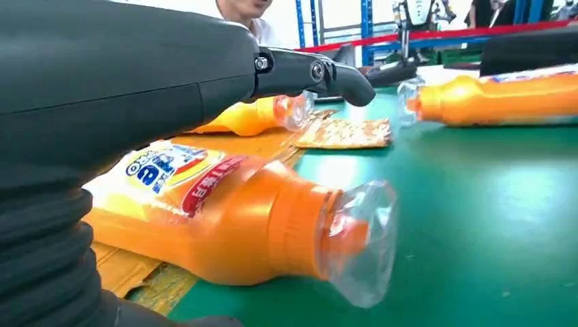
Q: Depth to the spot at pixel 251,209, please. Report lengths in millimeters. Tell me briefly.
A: Roughly 144 millimetres.
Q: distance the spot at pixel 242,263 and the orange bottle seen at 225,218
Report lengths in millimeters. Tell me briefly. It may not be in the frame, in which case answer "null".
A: 24 millimetres
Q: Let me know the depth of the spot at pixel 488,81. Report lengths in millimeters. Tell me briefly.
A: The camera is 361 millimetres from the spot at pixel 488,81.
